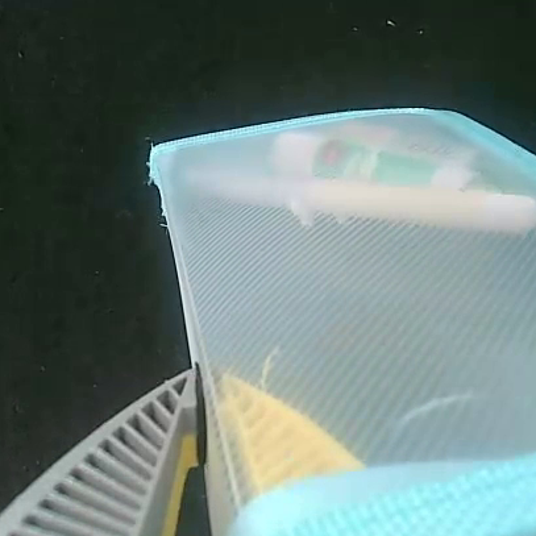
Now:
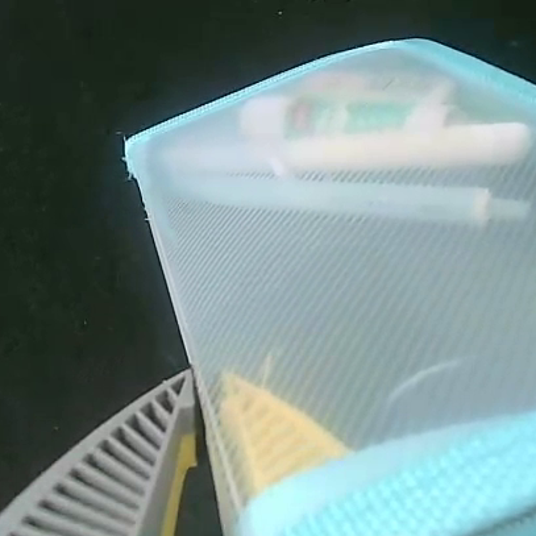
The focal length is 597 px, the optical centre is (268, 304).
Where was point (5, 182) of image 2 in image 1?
[50, 113]
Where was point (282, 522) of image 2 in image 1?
moved
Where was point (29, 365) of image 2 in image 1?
[29, 301]
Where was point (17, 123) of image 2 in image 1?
[77, 57]
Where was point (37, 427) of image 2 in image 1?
[22, 365]
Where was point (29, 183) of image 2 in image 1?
[74, 121]
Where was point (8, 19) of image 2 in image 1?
out of view
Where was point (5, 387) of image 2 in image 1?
out of view
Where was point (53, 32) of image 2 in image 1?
out of view
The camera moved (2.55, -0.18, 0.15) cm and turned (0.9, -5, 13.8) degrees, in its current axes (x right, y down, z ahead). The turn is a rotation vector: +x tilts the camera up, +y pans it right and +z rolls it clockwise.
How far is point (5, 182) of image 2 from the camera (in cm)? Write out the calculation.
Match in image 1: (50, 113)
Lens distortion: small
Corrected for the turn = (50, 113) rotated by (-0.9, 5, -13.8) degrees = (71, 178)
Parallax in x = 71 - 5 = 66 px
Pixels from centre = 71 - 268 = -197 px
Depth = (focal length × move right - pixels from centre × move ahead) / parallax = (597 × 2.55 - (-197) × 0.15) / 66 = (1522.35 - (-29.55)) / 66 = 1551.9 / 66 = 23.5 cm
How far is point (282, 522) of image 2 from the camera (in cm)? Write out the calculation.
Match in image 1: it moved, so can't triangulate
Estimated depth ≈ 9.1 cm
